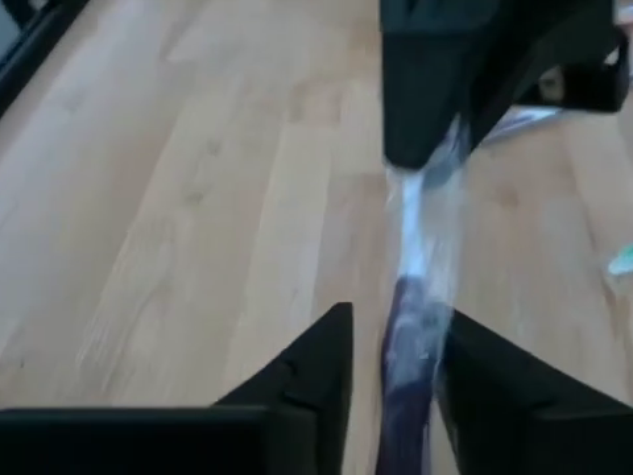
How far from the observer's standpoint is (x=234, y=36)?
0.440 m

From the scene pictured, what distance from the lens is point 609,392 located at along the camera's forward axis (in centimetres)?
22.8

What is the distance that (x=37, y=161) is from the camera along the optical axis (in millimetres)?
363

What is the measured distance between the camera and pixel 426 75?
4.29 inches

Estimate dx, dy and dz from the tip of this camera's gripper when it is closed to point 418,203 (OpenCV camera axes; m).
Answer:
(0.010, -0.029, 0.006)

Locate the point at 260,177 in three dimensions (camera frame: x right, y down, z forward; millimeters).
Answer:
(-42, -46, 335)

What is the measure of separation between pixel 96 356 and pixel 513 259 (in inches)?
10.73

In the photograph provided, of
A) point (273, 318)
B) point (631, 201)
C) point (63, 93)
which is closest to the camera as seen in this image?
point (273, 318)

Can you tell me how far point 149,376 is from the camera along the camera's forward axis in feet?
0.848

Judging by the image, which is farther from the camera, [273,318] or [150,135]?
[150,135]

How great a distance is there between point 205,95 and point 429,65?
32.3 centimetres

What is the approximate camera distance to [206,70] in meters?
0.414

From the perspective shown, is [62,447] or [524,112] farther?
[524,112]

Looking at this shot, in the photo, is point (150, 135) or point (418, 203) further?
point (150, 135)

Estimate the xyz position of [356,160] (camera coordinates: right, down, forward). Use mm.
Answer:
(32, -61, 337)

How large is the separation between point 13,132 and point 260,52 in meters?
0.228

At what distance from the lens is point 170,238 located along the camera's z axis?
0.312 m

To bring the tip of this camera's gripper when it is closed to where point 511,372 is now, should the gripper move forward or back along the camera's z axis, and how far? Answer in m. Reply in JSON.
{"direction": "back", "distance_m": 0.042}

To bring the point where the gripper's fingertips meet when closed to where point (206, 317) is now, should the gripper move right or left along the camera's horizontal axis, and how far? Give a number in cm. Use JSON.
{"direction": "left", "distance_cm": 8.7}

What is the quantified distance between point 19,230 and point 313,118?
23.9 cm

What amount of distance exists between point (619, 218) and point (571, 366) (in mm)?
122

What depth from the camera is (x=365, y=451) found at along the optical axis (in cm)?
22.5

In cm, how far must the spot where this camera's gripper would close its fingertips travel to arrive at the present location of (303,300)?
17.1

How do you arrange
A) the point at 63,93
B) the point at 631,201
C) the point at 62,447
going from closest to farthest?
the point at 62,447 < the point at 631,201 < the point at 63,93

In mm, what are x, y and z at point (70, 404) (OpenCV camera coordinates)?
(-141, 96, 253)

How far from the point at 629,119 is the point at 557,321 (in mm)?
208

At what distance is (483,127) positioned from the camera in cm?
12.3
